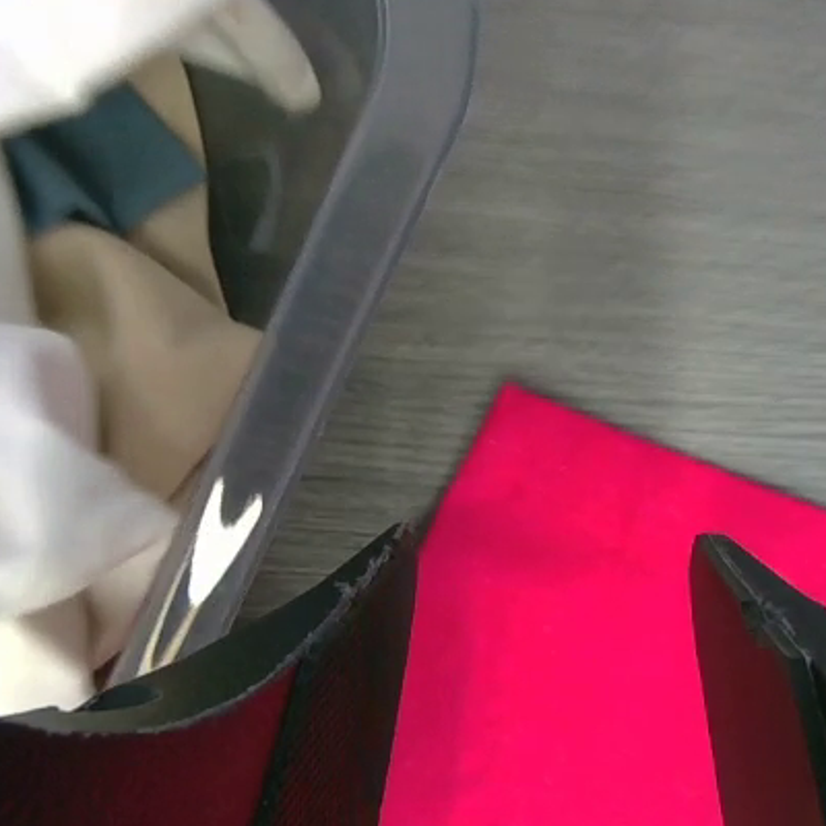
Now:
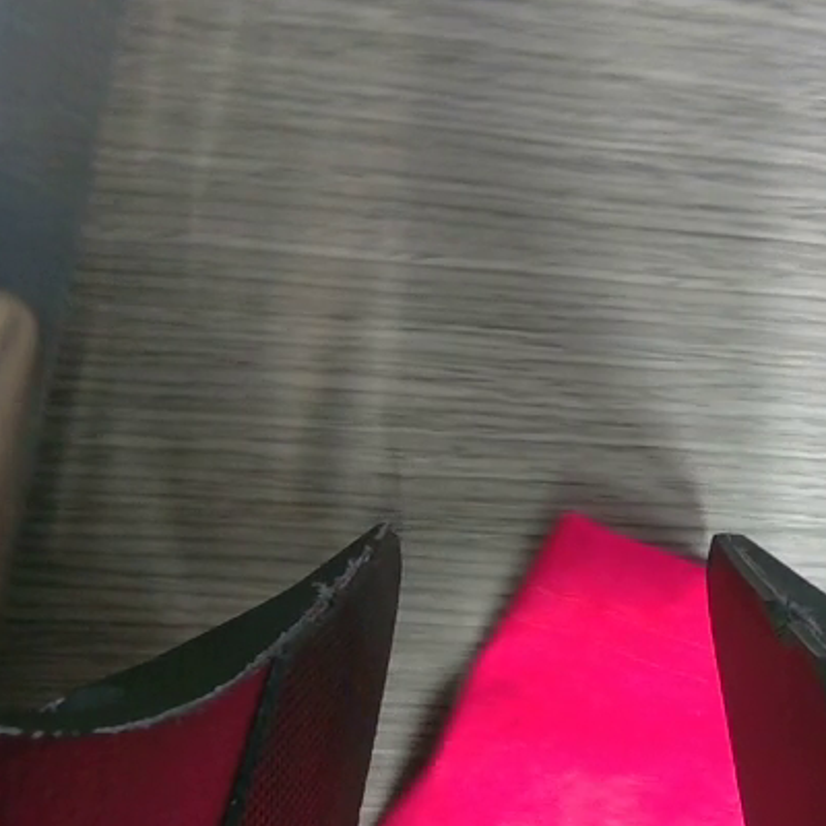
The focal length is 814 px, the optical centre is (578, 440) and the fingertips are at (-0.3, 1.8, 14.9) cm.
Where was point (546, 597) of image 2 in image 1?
[498, 455]
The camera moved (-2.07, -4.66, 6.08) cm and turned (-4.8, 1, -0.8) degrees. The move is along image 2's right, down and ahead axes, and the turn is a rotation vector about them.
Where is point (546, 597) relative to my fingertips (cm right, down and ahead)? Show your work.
Same point in image 1: (498, 455)
Lens distortion: small
Without the rotation = (498, 455) rotated by (4.8, -1, 0.8) degrees = (484, 385)
Disparity in y = 385 - 597 = -212 px
Pixels from centre = 385 - 440 = -55 px
Depth = (focal length * move down - pixels from centre * move ahead) / disparity = (814 * (-4.66) - (-55) * 6.08) / (-212) = (-3793.24 - (-334.4)) / (-212) = -3458.84 / (-212) = 16.3 cm
Right of the camera = (x - centre x) * depth / focal length = (546 - 578) * 16.3 / 814 = -0.6 cm
Down from the camera = (y - centre y) * depth / focal length = (597 - 440) * 16.3 / 814 = 3.1 cm
From the fingertips = (right, down, depth) - fingertips = (-0.6, 3.1, 16.3) - (-0.3, 1.8, 14.9) = (-0.3, 1.3, 1.4) cm
Would closing now pinch that exact spot? no
